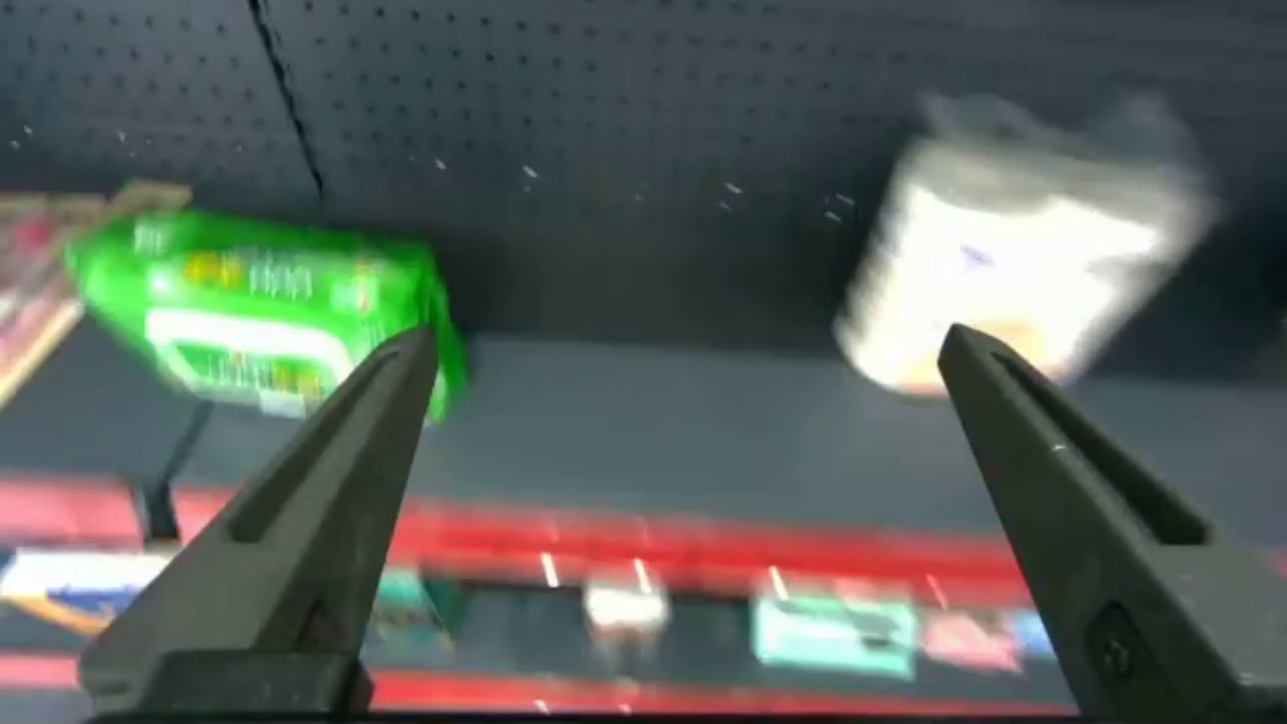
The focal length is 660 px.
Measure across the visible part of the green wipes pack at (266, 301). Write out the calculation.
Actual size ~ 11.3 cm
Edge pixels: (253, 402), (277, 227)
Size in pixels = sqrt((277 - 253)**2 + (402 - 227)**2) = 177 px
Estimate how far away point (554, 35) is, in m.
0.485
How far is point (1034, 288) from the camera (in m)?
0.388
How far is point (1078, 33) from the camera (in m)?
0.461
